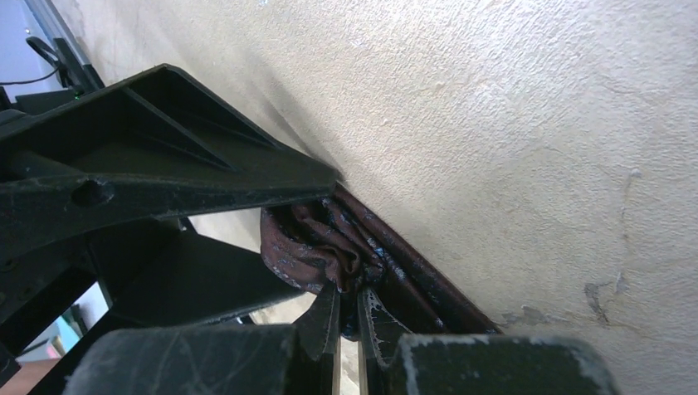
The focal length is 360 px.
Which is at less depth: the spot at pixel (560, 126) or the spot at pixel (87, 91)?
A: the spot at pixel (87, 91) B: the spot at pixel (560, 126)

B

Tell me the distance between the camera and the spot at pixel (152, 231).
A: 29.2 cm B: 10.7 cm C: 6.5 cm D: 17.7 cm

D

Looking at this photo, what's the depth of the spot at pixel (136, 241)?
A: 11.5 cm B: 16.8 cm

B

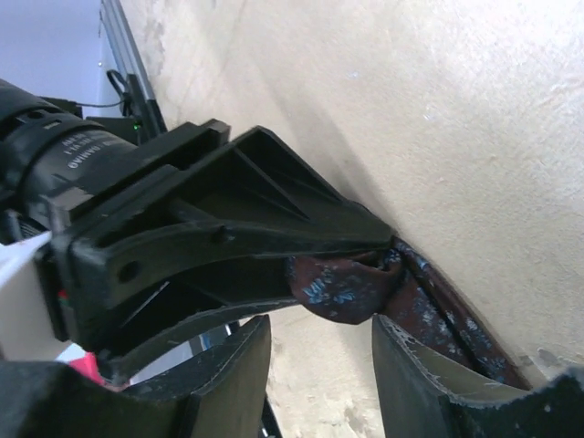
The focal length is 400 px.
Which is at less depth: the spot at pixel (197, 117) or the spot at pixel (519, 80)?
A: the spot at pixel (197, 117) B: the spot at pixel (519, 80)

B

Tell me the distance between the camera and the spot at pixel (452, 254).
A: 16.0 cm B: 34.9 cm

A

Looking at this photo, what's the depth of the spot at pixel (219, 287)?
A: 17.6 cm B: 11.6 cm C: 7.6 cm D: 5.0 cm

A

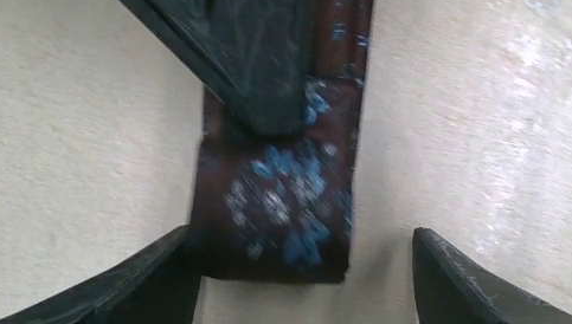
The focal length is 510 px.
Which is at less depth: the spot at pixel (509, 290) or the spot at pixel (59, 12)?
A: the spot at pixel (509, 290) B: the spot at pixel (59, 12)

A

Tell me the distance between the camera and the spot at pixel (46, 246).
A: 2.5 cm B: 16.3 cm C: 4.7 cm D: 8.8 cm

B

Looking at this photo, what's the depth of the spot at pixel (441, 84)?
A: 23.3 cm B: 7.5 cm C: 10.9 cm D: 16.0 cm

D

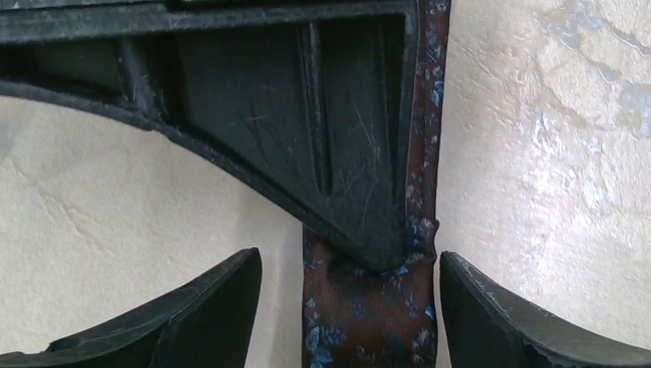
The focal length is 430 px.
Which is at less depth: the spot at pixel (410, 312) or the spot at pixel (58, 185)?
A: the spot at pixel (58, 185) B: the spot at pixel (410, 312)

B

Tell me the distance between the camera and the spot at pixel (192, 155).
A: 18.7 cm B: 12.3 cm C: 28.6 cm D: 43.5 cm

A

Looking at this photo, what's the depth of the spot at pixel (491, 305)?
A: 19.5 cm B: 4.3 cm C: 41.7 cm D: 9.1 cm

D

